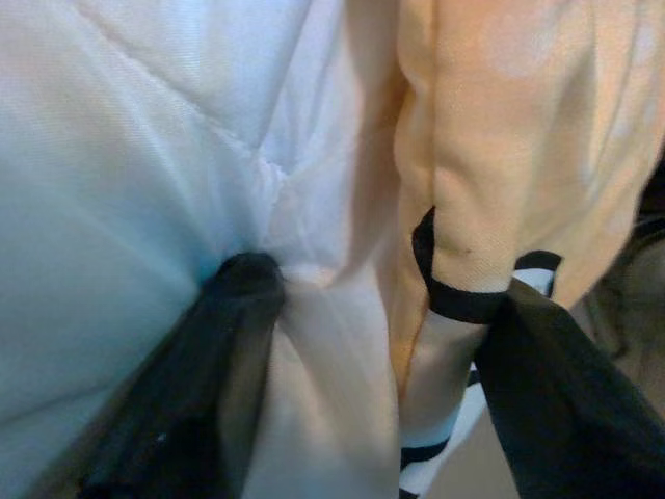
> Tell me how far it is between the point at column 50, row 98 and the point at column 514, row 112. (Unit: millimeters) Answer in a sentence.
Between the point at column 50, row 98 and the point at column 514, row 112, the distance is 66 millimetres.
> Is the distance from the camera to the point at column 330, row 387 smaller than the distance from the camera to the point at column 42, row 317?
Nope
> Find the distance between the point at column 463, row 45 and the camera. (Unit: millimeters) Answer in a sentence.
From the viewpoint of this photo, the point at column 463, row 45 is 62 millimetres away.
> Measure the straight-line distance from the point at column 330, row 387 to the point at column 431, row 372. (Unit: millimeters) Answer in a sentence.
The distance from the point at column 330, row 387 to the point at column 431, row 372 is 22 millimetres.
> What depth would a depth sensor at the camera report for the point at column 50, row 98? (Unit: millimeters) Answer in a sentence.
The distance from the camera to the point at column 50, row 98 is 56 millimetres.
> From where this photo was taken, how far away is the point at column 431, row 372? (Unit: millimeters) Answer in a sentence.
The z-distance from the camera to the point at column 431, row 372 is 85 millimetres.
